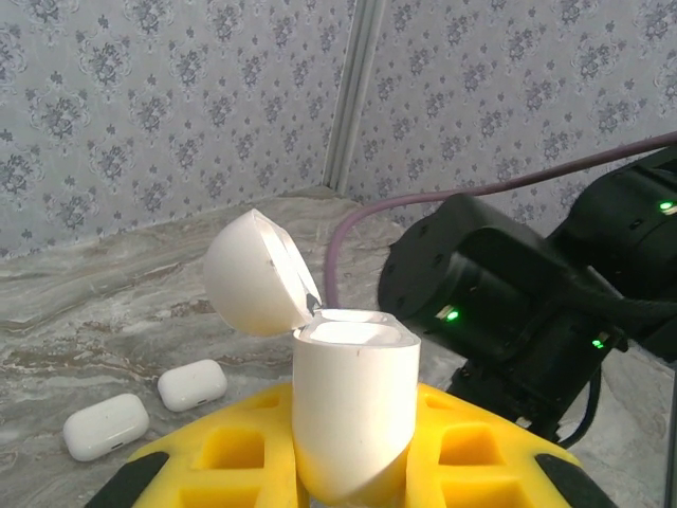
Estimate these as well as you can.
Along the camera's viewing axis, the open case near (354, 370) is 61 mm out.
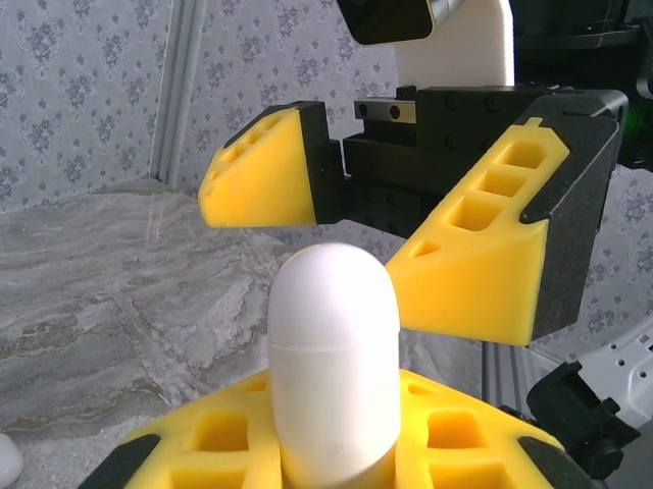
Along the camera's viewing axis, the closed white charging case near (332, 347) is 57 mm out.
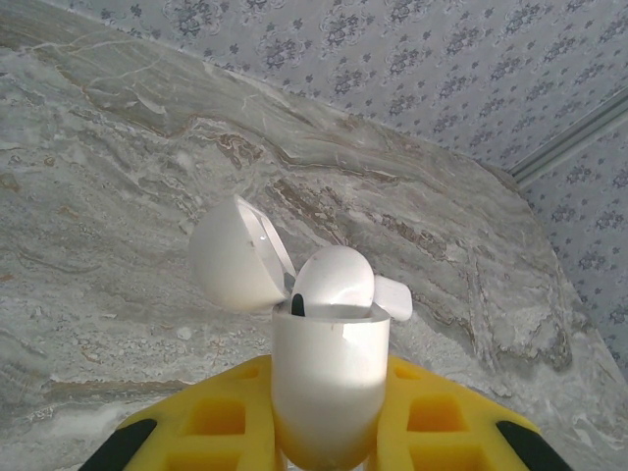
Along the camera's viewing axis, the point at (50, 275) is 260 mm out.
